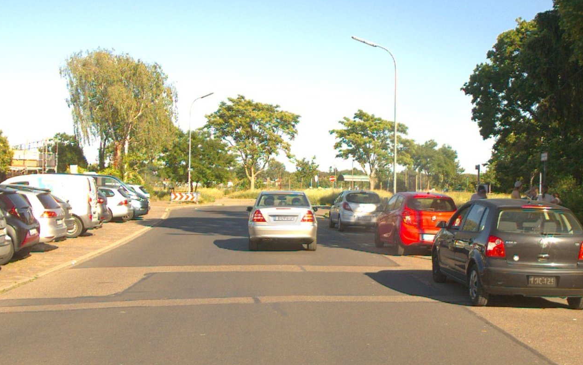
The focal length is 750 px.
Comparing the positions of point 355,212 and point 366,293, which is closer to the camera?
point 366,293

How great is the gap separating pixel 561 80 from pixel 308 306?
51.1 feet

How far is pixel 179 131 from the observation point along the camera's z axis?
72.2 metres

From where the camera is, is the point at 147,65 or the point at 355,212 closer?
the point at 355,212

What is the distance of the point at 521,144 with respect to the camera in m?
49.3

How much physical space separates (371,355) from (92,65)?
2491 inches

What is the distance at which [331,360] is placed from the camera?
22.7ft

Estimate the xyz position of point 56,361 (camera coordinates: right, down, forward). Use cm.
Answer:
(-221, 160, 706)

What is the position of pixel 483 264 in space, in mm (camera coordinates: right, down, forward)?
(2618, 1066, 10137)

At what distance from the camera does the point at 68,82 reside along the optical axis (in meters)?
66.9

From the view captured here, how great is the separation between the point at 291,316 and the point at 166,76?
58698mm

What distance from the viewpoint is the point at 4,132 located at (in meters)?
35.2

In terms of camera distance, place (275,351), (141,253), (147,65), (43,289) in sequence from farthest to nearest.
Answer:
(147,65) → (141,253) → (43,289) → (275,351)

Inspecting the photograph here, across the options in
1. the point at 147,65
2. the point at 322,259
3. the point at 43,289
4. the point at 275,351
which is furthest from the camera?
the point at 147,65

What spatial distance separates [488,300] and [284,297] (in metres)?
2.91

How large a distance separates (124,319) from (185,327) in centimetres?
97

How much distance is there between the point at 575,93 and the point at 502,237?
13.2m

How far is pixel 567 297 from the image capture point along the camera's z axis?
998cm

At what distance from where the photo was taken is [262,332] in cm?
818

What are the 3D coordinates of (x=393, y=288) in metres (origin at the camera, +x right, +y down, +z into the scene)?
(1.65, 1.64, 12.06)

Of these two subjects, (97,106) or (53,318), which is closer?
(53,318)

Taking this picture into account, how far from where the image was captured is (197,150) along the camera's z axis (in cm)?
6975

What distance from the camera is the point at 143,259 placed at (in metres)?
16.9
